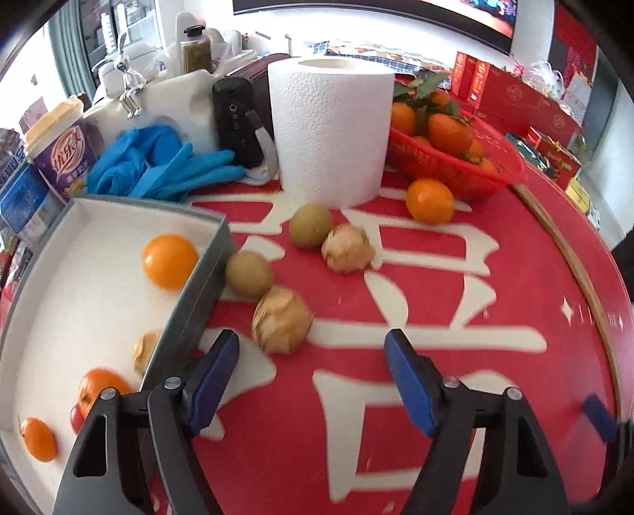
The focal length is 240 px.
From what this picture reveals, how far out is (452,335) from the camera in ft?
0.396

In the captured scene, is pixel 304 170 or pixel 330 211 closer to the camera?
pixel 304 170

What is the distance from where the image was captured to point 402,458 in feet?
0.285

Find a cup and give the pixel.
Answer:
(62, 151)

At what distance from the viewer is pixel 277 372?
113mm

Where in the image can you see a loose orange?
(429, 200)

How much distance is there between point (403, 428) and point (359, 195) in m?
0.151

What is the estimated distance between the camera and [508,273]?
0.143 meters

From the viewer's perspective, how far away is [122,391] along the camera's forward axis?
8.2 centimetres

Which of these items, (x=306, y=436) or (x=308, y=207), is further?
(x=308, y=207)

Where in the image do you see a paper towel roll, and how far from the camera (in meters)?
[331, 131], 0.122 meters

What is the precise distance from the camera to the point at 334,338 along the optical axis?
123 mm

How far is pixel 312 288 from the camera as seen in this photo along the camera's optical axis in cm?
13.9

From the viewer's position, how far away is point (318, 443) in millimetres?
94

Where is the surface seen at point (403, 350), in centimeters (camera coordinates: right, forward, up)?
(3.9, 9.4, -3.4)

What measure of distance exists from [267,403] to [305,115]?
5.99 inches

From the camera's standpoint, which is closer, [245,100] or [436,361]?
[436,361]

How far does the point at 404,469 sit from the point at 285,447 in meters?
0.060

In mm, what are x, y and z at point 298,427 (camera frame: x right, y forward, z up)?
(-6, 98, -75)

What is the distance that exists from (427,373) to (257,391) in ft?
0.260
